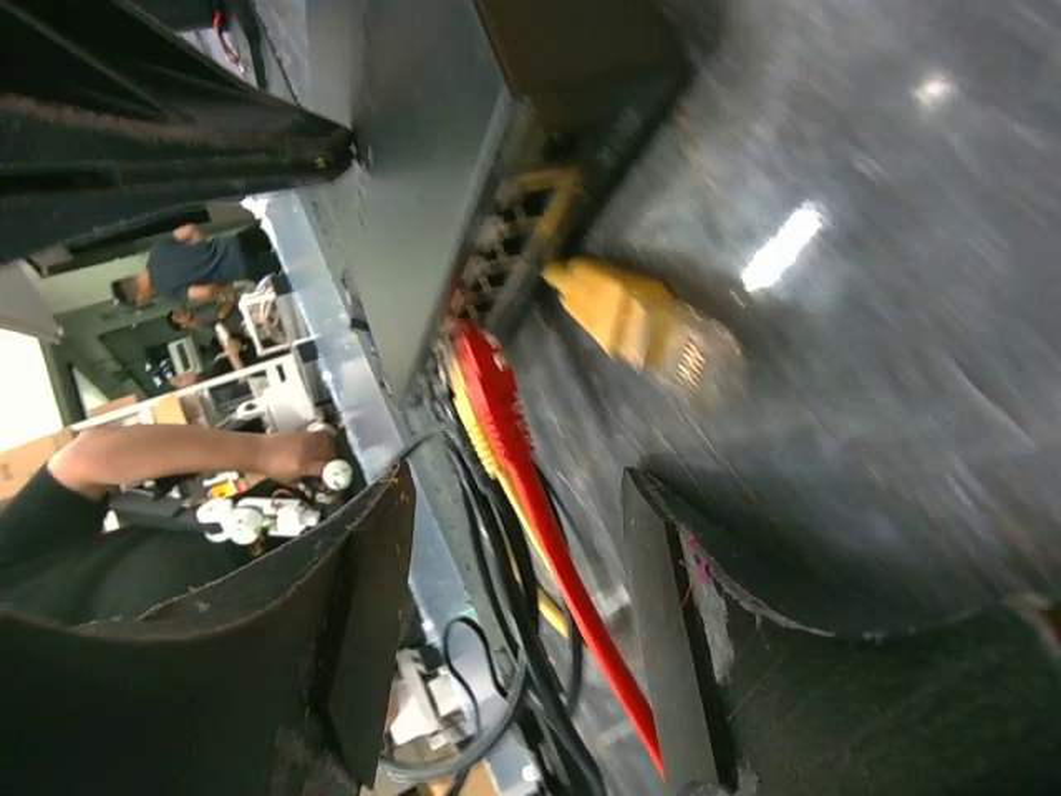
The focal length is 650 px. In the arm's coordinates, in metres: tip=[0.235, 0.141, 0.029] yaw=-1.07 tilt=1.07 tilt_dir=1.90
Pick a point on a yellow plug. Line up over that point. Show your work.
Yellow plug: pixel (635, 319)
Where the gripper would land: (613, 449)
Error right in the image ≈ 0.017 m
Error up in the image ≈ 0.052 m
Image right, in the arm's axes = (cos(yaw), sin(yaw)) = (cos(-1.07), sin(-1.07)) = (0.480, -0.877)
Image up, in the arm's axes = (-sin(yaw), cos(yaw)) = (0.877, 0.480)
Move = error right × image right + error up × image up = 0.017 × (0.480, -0.877) + 0.052 × (0.877, 0.480) = (0.054, 0.010) m
Target = tip + move = (0.235, 0.141) + (0.054, 0.010) = (0.289, 0.151) m
Length of the move = √(0.054² + 0.010²) = 0.055 m
Lined up already (within 0.02 m)? 0.055 ≥ 0.02, so no
